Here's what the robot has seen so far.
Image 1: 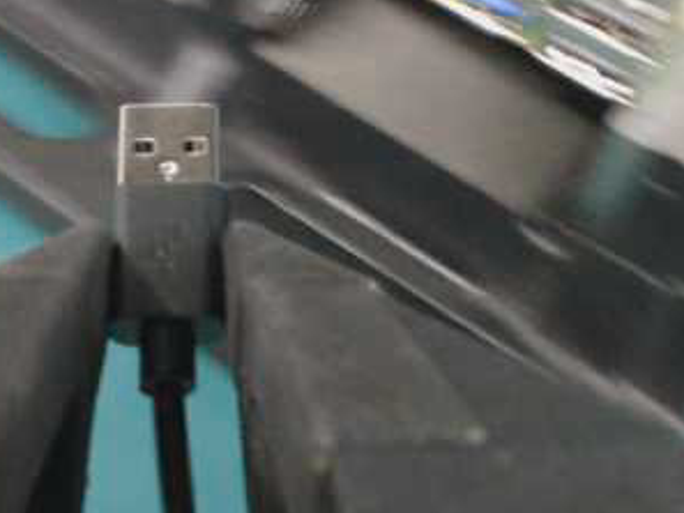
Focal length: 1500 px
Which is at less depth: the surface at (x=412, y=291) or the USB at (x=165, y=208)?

the USB at (x=165, y=208)

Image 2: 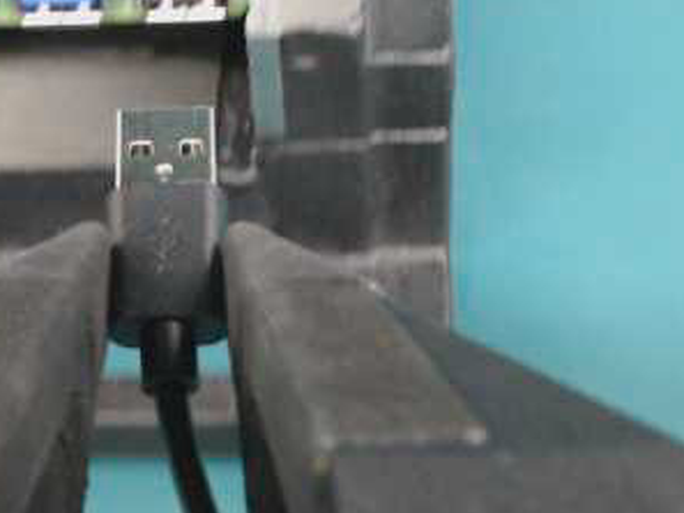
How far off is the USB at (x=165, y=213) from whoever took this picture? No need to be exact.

16 cm

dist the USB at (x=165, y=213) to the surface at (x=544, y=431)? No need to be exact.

8 cm

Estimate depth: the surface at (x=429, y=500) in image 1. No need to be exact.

8 cm

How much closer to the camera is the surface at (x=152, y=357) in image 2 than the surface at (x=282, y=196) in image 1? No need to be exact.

9 cm

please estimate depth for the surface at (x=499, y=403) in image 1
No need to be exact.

9 cm

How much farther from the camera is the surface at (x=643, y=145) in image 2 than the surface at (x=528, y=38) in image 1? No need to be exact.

5 cm

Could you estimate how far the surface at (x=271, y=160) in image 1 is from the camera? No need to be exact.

25 cm

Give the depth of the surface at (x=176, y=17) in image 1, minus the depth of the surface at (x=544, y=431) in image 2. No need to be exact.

16 cm

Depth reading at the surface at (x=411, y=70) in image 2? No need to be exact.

22 cm

